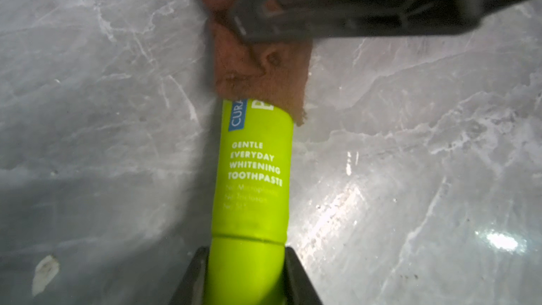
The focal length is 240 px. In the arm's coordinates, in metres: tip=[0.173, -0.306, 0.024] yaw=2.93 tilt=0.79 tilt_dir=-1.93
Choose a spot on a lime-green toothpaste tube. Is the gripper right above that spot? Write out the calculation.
Lime-green toothpaste tube: at (253, 176)
Going straight down, the gripper lands at: (250, 258)
Error right in the picture ≈ -0.001 m
Error up in the picture ≈ 0.028 m
Picture right, in the arm's axes = (cos(yaw), sin(yaw)) = (cos(2.93), sin(2.93)) = (-0.978, 0.210)
Picture up, in the arm's axes = (-sin(yaw), cos(yaw)) = (-0.210, -0.978)
Move = error right · picture right + error up · picture up = -0.001 · (-0.978, 0.210) + 0.028 · (-0.210, -0.978) = (-0.005, -0.028) m
Target = tip + move = (0.173, -0.306) + (-0.005, -0.028) = (0.168, -0.334) m
Length of the move = √((-0.005)² + (-0.028)²) = 0.028 m
Lined up (within 0.02 m)? 0.028 ≥ 0.02, so no
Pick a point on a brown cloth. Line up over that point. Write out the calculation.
Brown cloth: at (258, 76)
Going straight down, the gripper lands at: (250, 258)
Error right in the picture ≈ 0.003 m
Error up in the picture ≈ 0.072 m
Picture right, in the arm's axes = (cos(yaw), sin(yaw)) = (cos(2.93), sin(2.93)) = (-0.978, 0.210)
Picture up, in the arm's axes = (-sin(yaw), cos(yaw)) = (-0.210, -0.978)
Move = error right · picture right + error up · picture up = 0.003 · (-0.978, 0.210) + 0.072 · (-0.210, -0.978) = (-0.018, -0.070) m
Target = tip + move = (0.173, -0.306) + (-0.018, -0.070) = (0.155, -0.376) m
Length of the move = √((-0.018)² + (-0.070)²) = 0.072 m
Lined up to begin with (within 0.02 m)? 0.072 ≥ 0.02, so no
